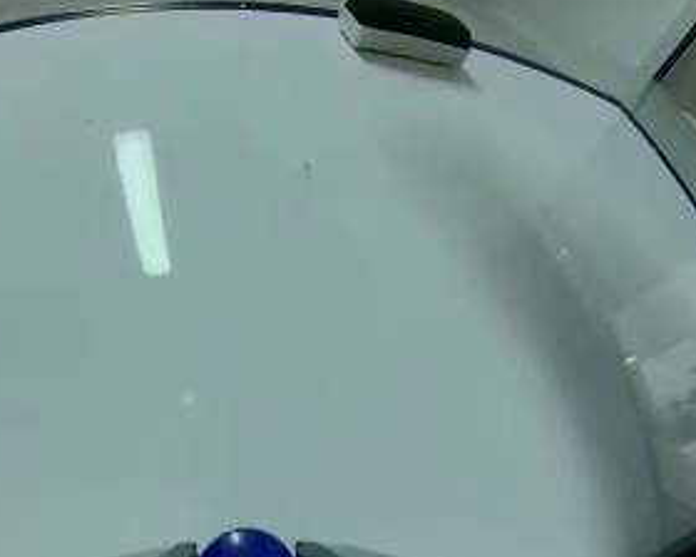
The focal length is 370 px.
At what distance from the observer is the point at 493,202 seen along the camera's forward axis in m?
0.244

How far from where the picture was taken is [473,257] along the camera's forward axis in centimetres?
20.8

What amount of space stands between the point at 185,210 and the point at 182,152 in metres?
0.041

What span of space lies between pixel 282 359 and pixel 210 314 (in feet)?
0.109

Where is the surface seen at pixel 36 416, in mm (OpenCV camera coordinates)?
(-105, 44, 93)

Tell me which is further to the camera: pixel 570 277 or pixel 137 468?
pixel 570 277

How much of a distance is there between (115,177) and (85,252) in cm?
4.7

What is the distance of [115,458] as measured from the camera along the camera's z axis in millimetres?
96

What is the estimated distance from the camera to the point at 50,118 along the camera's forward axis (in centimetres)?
17.2

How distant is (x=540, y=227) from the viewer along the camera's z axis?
249mm

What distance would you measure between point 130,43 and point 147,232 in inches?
7.66

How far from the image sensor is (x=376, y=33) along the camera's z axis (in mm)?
303

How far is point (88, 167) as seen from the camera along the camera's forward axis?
0.523 ft

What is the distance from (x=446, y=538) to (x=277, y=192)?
0.168m

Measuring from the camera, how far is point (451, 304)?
0.183 meters

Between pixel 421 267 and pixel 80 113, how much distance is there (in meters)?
0.208

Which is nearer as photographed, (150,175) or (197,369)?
(197,369)

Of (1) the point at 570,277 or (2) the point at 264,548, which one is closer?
(2) the point at 264,548

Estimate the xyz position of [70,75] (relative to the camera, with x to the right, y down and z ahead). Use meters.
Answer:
(-0.171, -0.146, 0.199)

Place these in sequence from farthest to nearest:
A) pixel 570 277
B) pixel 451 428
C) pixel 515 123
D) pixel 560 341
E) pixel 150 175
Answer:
pixel 515 123 > pixel 570 277 > pixel 560 341 > pixel 150 175 > pixel 451 428

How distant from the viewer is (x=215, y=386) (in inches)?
4.84

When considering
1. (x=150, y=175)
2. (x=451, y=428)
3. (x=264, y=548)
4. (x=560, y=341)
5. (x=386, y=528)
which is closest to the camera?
(x=264, y=548)

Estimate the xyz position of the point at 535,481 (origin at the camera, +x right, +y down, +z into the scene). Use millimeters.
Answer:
(86, 83, 148)
